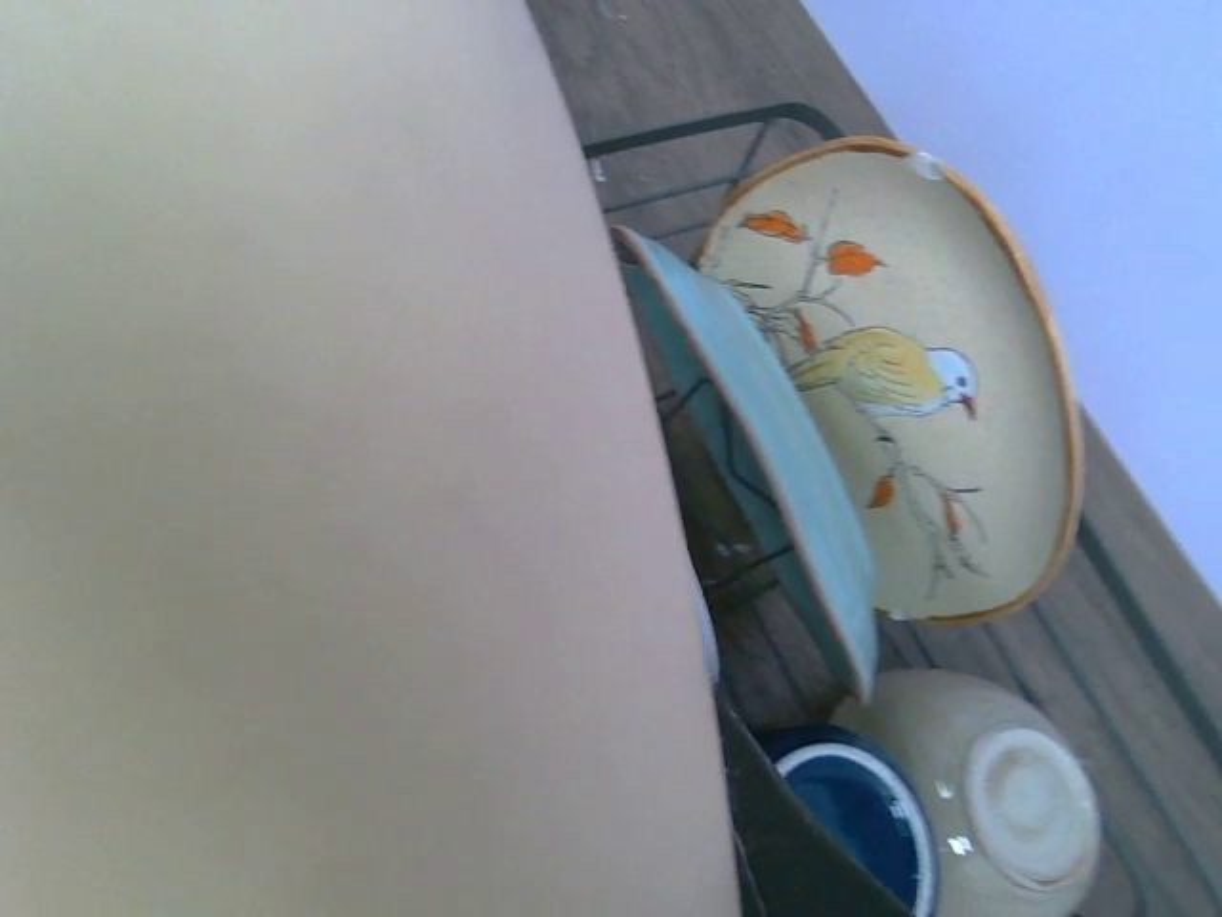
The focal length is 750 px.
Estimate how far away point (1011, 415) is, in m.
0.252
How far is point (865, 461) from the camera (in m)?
0.323
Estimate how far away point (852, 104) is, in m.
0.528
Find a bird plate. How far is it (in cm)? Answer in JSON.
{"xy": [892, 295], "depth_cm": 28.2}
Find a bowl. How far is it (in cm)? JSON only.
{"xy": [854, 791], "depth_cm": 25.3}
